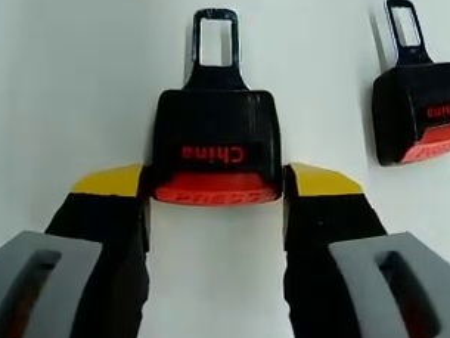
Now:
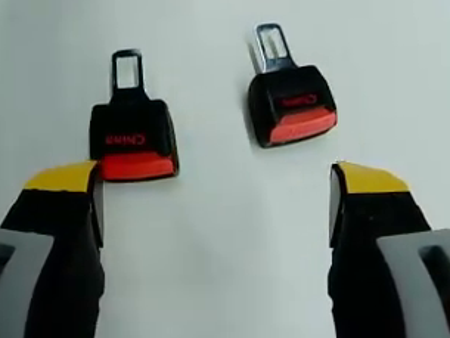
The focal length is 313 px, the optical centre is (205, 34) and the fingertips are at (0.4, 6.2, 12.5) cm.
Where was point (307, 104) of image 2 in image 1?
out of view
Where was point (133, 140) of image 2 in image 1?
[226, 156]
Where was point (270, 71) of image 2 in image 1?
[405, 66]
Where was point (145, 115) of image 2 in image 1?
[242, 116]
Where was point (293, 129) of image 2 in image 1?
[430, 149]
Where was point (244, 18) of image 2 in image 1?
out of view
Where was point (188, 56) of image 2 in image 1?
[296, 27]
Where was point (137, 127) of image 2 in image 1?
[233, 133]
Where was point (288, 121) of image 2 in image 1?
[428, 138]
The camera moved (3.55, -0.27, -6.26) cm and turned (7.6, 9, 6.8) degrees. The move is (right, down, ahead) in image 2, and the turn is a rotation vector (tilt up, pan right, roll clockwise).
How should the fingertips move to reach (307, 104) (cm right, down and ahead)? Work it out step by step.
Match in image 1: out of view, so can't triangulate
Depth by eye: about 18.3 cm
Right of the camera: about 6.3 cm
Down from the camera: about 4.3 cm
Offset = (right, down, depth) - fingertips = (6.3, 4.3, 18.3) - (0.4, 6.2, 12.5) = (5.9, -1.9, 5.8) cm
Between the fingers? no
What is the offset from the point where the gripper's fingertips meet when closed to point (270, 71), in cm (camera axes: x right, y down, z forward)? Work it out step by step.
Match in image 1: (405, 66)
Lens distortion: too large to triangulate
Depth by eye: about 20.1 cm
Right of the camera = (x - centre x) * depth / focal length = (270 - 205) * 20.1 / 313 = 4.2 cm
Down from the camera = (y - centre y) * depth / focal length = (71 - 34) * 20.1 / 313 = 2.4 cm
Offset = (right, down, depth) - fingertips = (4.2, 2.4, 20.1) - (0.4, 6.2, 12.5) = (3.8, -3.8, 7.6) cm
Between the fingers? no
